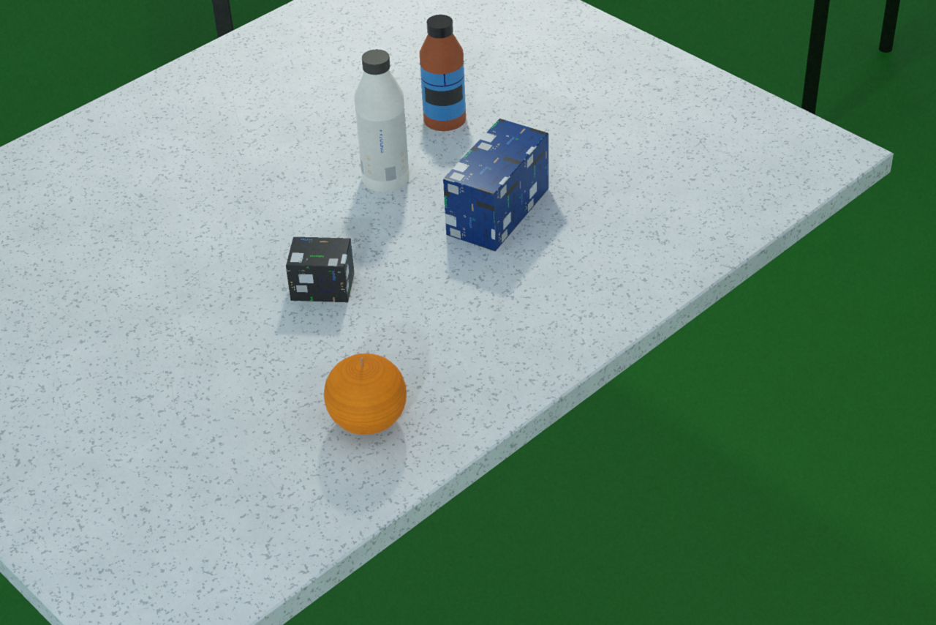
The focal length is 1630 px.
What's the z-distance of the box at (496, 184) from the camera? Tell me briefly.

5.6 ft.

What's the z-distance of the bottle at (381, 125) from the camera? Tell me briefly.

5.8 ft.

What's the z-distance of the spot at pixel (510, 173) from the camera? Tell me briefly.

5.7 ft.

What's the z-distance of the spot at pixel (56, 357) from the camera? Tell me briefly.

5.4 ft.

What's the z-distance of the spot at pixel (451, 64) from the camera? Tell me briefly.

6.1 ft.

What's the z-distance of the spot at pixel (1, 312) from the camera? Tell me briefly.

5.6 ft.

